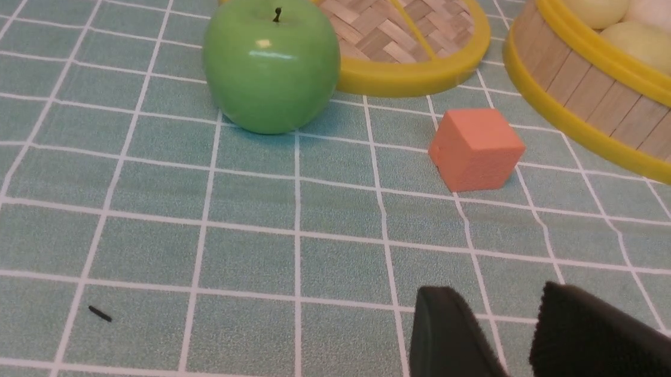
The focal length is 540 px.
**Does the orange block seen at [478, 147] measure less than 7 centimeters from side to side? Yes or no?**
yes

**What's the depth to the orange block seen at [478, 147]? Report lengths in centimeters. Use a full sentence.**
The distance from the camera to the orange block seen at [478, 147] is 30.7 centimeters.

